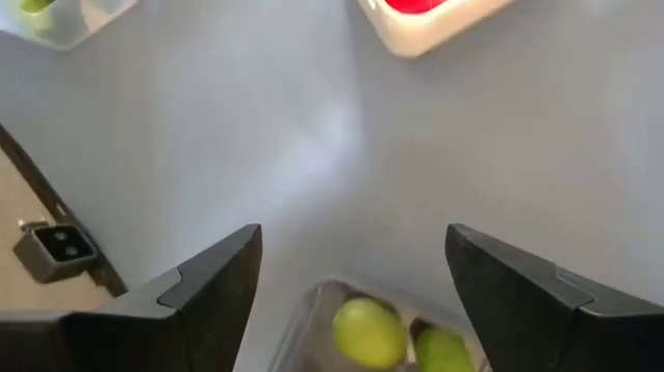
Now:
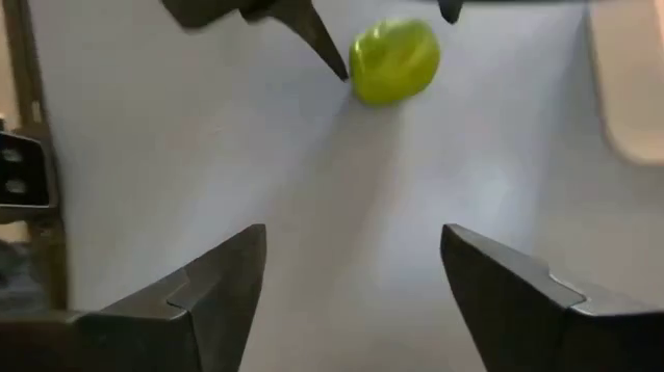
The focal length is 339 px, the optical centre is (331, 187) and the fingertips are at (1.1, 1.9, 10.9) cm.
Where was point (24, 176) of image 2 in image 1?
[73, 244]
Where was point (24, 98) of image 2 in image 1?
[50, 205]
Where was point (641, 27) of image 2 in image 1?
out of view
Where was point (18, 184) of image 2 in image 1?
[71, 249]
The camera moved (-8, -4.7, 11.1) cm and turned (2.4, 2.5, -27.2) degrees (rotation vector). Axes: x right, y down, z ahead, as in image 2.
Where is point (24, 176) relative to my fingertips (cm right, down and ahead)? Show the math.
Match in image 1: (73, 244)
Lens distortion: small
With the camera's turn undone = (73, 244) rotated by (-2.4, -2.5, 27.2) degrees = (48, 128)
Parallax in y = 128 - 176 = -48 px
Pixels from centre = 128 - 187 = -59 px
Depth = (focal length · move down - pixels from centre · move ahead) / parallax = (339 · (-4.7) - (-59) · 11.1) / (-48) = (-1593.3 - (-654.9)) / (-48) = -938.4 / (-48) = 19.6 cm
Right of the camera ≈ -18.0 cm
Down from the camera ≈ -0.7 cm
Offset = (right, down, depth) - fingertips = (-18.0, -0.7, 19.6) - (1.1, 1.9, 10.9) = (-19.1, -2.6, 8.7) cm
If I closed now, would that point be between the fingertips? no
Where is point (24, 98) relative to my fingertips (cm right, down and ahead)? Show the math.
Match in image 1: (50, 205)
Lens distortion: small, but there's too little parallax to triangulate reliably
Estimated depth ≈ 22.5 cm
Right of the camera ≈ -20.7 cm
Down from the camera ≈ -6.0 cm
Offset = (right, down, depth) - fingertips = (-20.7, -6.0, 22.5) - (1.1, 1.9, 10.9) = (-21.8, -7.9, 11.6) cm
If I closed now, would that point be between the fingertips? no
